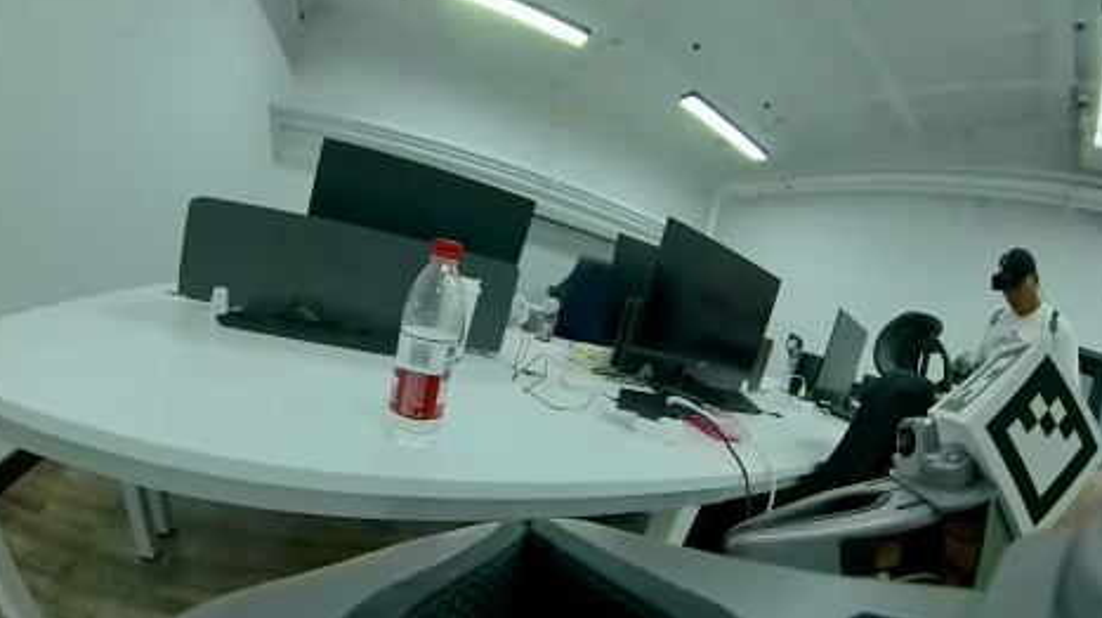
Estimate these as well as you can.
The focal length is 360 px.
1. Width of the bottle at (435, 303) please. A rough figure will do. Tell me briefly.
Around 6 cm, I'd say.
2. Longest visible extent of the bottle at (435, 303)? A rough figure will do. Tell me briefly.
Probably 22 cm.
3. How far into the scene is the bottle at (435, 303), counting from the camera? A rough figure will do. Answer in a sentence.
I'd say 36 cm.
